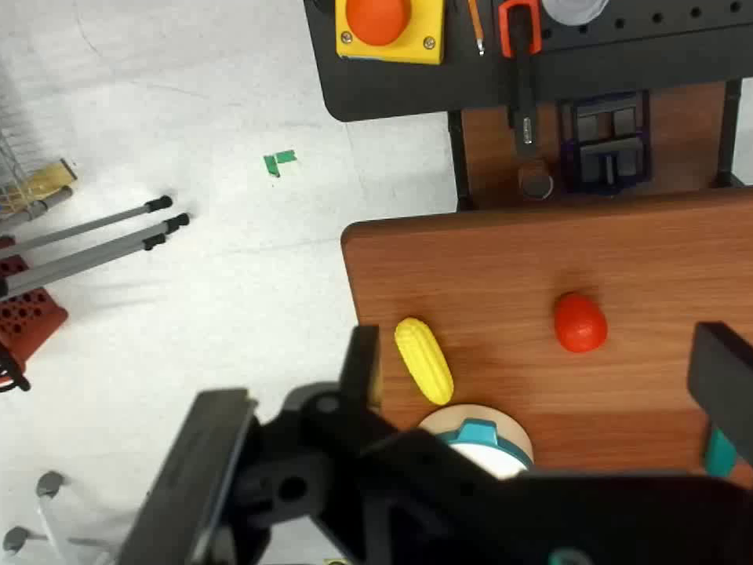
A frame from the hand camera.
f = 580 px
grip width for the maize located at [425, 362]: 3.4 centimeters.
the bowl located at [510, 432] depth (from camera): 52.3 centimeters.
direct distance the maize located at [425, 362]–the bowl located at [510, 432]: 10.9 centimeters.
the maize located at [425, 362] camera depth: 48.8 centimeters.
